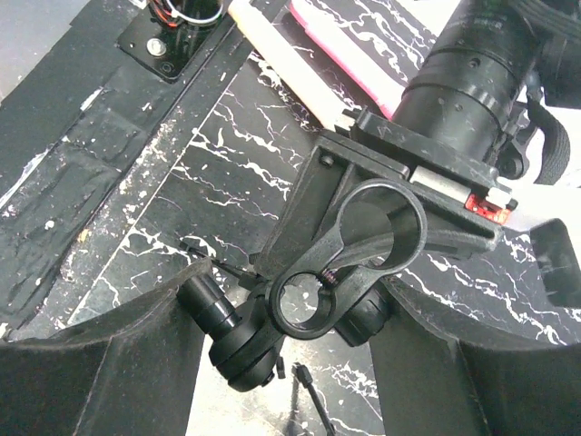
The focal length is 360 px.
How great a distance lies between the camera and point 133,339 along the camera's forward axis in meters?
0.074

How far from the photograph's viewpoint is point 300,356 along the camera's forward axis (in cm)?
39.0

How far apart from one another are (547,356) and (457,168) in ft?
0.439

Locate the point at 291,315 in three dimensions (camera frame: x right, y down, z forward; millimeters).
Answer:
(1, 104, 395)

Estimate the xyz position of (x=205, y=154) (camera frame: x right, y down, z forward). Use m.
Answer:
(-0.093, -0.073, 0.389)

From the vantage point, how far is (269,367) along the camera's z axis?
10.5cm

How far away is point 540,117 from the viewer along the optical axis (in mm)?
194

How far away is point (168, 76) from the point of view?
387mm

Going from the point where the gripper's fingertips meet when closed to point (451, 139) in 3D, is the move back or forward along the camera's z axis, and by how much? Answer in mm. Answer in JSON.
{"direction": "forward", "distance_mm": 28}

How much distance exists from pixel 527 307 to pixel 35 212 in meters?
0.658

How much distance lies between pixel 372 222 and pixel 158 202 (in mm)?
254

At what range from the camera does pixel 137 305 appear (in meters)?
0.094

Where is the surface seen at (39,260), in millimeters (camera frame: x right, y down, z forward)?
(-226, 35, 316)

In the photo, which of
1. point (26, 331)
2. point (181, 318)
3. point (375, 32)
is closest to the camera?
point (181, 318)

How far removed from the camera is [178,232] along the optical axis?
36.4 cm

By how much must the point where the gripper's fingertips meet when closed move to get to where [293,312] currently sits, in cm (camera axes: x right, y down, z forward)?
(0.4, 8.1, 24.7)

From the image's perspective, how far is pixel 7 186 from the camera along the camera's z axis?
1.025ft

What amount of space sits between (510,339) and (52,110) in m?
0.404

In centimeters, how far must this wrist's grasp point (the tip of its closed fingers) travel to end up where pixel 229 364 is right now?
5.5

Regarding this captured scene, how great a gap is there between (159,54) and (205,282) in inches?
13.86

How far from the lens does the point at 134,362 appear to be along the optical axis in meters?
0.075

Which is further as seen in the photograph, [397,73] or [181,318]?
[397,73]

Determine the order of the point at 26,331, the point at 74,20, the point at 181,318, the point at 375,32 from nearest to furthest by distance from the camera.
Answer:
the point at 181,318
the point at 26,331
the point at 74,20
the point at 375,32

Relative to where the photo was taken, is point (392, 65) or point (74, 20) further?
point (392, 65)

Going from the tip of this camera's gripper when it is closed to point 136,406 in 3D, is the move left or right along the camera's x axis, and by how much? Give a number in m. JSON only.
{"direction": "left", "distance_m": 0.032}

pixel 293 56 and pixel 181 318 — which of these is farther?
pixel 293 56

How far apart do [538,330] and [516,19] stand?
532mm
